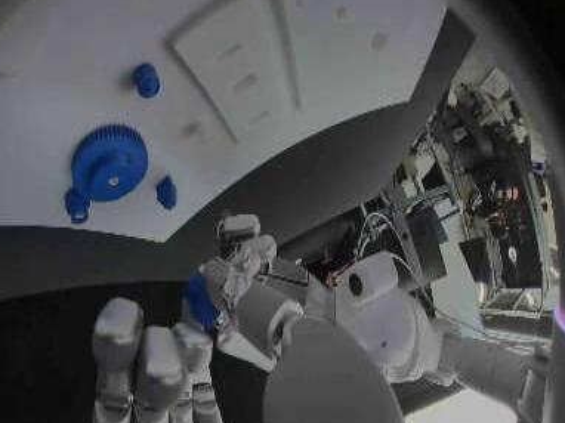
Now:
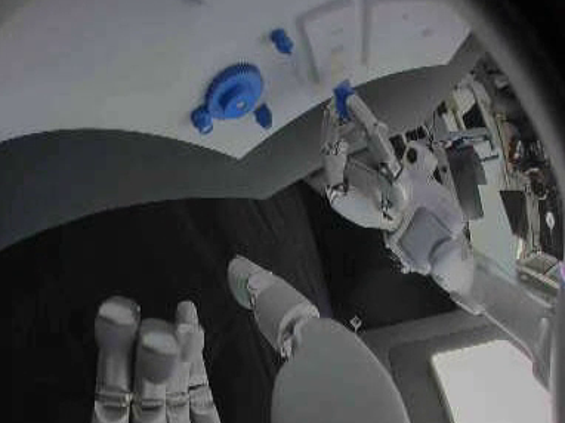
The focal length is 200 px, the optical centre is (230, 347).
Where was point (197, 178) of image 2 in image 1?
[119, 263]
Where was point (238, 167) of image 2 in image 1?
[170, 251]
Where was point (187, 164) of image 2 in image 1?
[96, 251]
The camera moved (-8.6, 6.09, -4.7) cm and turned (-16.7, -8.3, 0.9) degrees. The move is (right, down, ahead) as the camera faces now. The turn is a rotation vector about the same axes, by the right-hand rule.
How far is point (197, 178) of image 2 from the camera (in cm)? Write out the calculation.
Match in image 1: (119, 263)
Lens distortion: too large to triangulate
Depth by eye: about 32.1 cm
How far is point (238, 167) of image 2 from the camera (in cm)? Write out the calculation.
Match in image 1: (170, 251)
Lens distortion: too large to triangulate
Depth by eye: about 35.5 cm
